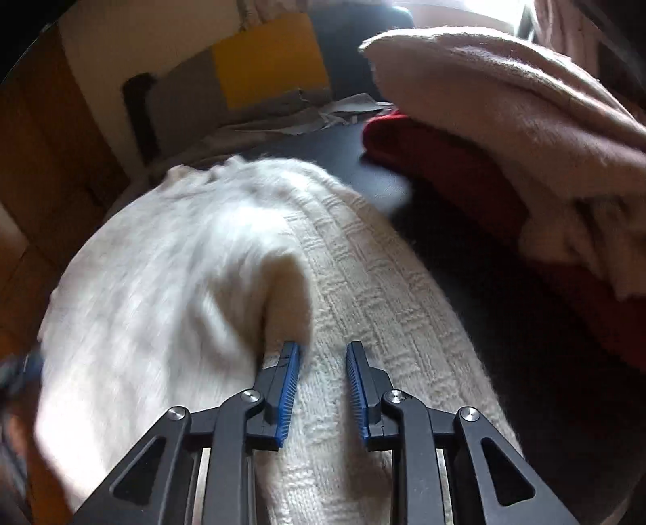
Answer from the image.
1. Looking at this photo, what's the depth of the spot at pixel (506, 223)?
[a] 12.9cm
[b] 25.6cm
[a]
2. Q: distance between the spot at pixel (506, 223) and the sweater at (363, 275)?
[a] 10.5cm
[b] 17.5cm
[a]
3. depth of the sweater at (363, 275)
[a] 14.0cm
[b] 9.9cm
[a]
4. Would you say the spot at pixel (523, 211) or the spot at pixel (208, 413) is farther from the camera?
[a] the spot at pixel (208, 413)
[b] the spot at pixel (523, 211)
[b]
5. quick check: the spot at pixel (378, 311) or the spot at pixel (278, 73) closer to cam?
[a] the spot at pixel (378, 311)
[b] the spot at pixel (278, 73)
[a]
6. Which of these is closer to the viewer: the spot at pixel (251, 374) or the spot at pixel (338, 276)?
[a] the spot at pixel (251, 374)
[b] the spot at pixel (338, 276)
[a]
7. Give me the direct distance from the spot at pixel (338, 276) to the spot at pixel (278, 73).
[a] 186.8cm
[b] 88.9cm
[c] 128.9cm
[b]
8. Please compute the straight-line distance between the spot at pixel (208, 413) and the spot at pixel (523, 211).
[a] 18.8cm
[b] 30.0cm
[a]
